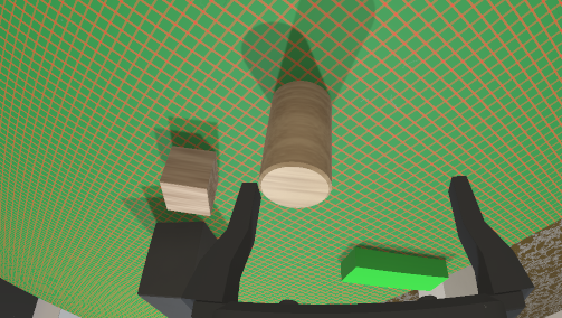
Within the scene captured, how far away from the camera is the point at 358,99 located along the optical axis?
22.2cm

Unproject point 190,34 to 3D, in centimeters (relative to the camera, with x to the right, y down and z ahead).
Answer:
(-5.1, -6.6, 20.1)

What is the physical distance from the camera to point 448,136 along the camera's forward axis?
238 mm

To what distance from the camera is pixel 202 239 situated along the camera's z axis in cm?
33.1

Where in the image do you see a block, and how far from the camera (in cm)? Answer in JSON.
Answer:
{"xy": [190, 180], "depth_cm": 25.0}

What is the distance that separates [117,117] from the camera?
9.99 inches

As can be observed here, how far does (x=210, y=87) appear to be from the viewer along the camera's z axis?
0.227 m

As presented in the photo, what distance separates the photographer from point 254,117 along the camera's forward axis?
241 mm

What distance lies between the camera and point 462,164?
25.7cm

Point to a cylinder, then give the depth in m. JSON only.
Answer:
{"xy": [297, 147], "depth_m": 0.181}

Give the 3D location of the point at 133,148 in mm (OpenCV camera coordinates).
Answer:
(-110, -6, 276)

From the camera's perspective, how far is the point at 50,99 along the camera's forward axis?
0.814 feet
